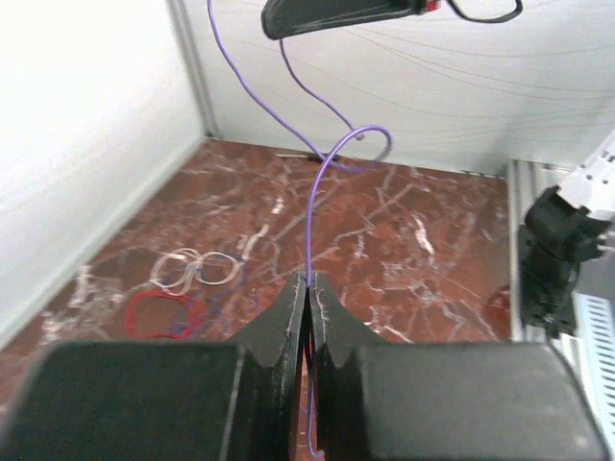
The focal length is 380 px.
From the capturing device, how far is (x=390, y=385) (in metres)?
0.03

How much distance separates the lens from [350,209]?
0.71 meters

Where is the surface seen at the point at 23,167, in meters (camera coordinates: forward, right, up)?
(0.562, -0.431, 0.097)

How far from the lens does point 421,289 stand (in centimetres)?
57.3

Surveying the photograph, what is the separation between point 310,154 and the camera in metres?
0.86

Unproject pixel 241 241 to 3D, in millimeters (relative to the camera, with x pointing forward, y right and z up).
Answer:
(676, -120, -18)

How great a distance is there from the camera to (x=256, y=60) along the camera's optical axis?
82.2cm

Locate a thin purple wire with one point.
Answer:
(309,206)

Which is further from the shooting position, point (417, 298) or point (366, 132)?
point (366, 132)

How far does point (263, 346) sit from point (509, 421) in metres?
0.05

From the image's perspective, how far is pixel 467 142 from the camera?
31.07 inches

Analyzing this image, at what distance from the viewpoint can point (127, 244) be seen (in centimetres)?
69.1

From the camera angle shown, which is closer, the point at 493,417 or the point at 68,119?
the point at 493,417

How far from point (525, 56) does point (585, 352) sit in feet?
1.61

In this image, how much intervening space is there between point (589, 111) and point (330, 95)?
0.49 m

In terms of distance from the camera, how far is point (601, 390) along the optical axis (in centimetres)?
44.7

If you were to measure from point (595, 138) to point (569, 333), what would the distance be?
41.7 cm
